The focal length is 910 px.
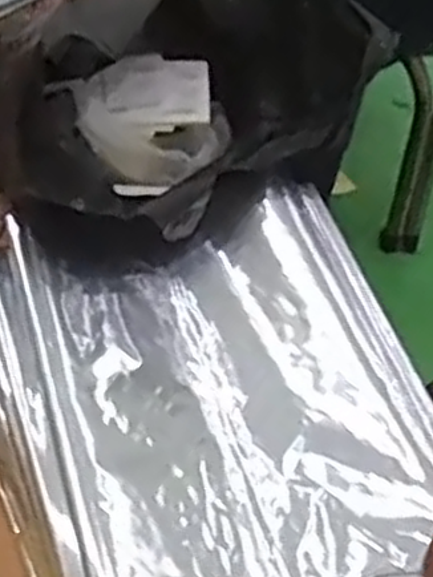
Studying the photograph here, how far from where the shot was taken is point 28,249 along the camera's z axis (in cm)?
54.1

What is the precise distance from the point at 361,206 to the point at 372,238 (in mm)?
44

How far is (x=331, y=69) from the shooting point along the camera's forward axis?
1.956 feet

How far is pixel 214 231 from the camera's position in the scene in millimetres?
573

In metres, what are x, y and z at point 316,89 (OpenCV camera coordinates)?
(0.062, -0.124, 0.609)

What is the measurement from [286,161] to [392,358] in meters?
0.146

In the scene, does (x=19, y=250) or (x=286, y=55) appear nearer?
(x=19, y=250)

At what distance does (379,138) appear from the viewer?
4.076 feet

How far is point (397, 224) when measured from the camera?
3.947ft

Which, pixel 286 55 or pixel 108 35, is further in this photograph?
pixel 286 55

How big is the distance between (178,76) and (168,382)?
19.8 cm

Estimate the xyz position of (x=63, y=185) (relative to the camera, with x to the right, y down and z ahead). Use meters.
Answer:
(-0.088, -0.058, 0.520)

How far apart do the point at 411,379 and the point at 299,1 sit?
0.778 ft

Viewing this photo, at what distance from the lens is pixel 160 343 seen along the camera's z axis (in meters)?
0.519

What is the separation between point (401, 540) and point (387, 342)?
12.5cm

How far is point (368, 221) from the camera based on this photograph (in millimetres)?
1252

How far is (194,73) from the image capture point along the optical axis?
1.913 ft

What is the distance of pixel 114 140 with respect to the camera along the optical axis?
545 millimetres

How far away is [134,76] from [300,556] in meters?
0.310

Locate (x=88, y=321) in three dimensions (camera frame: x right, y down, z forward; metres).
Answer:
(-0.074, 0.019, 0.517)
